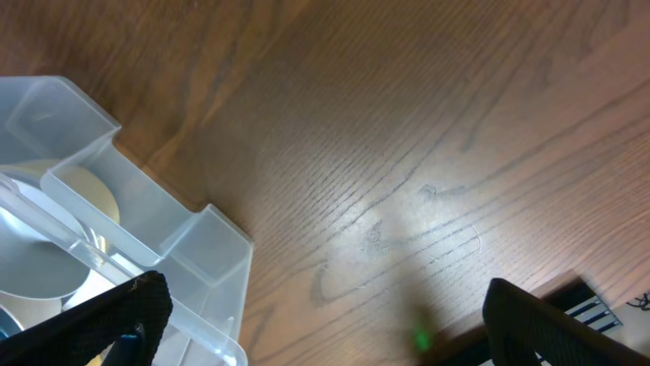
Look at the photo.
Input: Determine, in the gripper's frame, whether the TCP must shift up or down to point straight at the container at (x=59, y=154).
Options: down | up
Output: down
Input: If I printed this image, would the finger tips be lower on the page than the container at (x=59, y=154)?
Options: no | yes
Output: yes
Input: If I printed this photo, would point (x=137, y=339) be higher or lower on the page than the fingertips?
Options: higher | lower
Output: lower
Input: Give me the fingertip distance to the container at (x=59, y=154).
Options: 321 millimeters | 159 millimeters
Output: 321 millimeters
